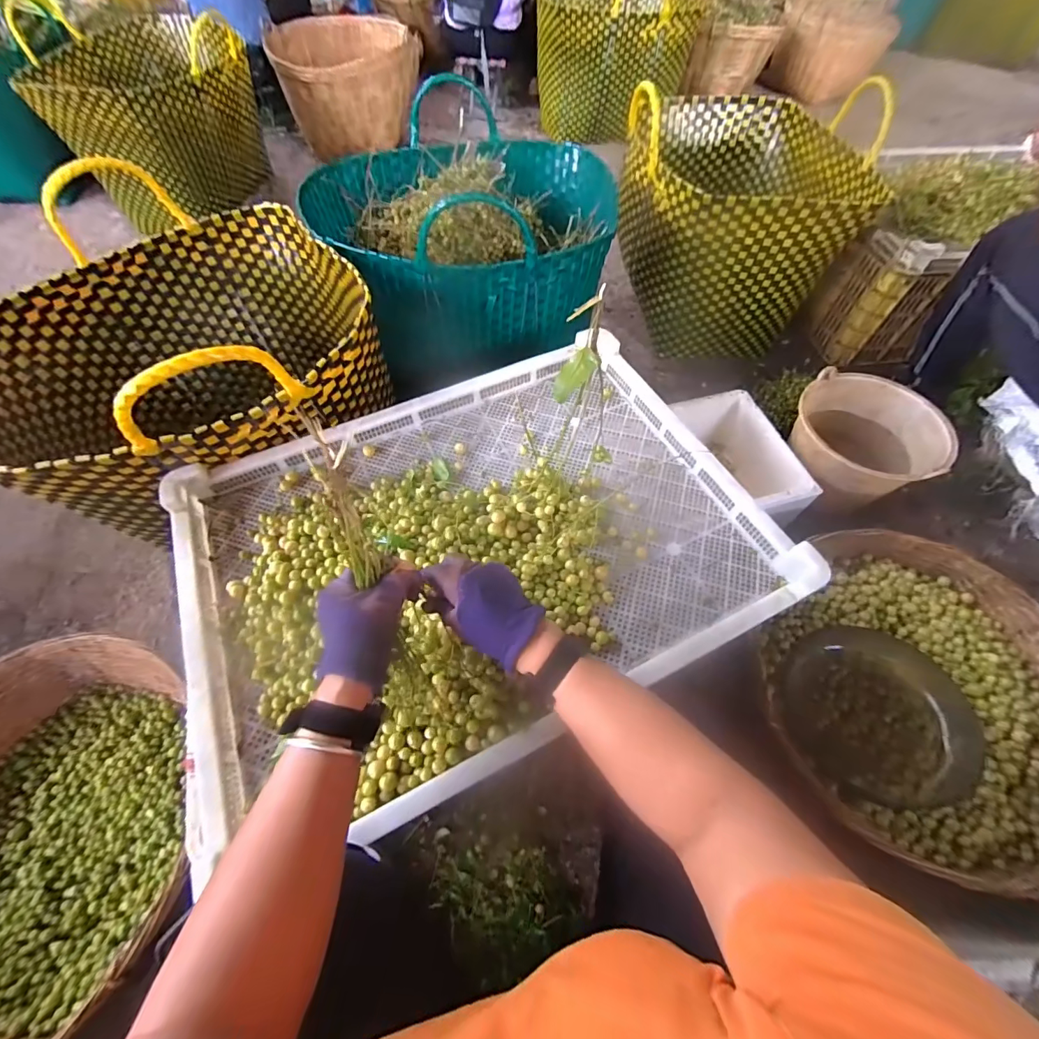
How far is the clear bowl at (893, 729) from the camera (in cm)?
65.5
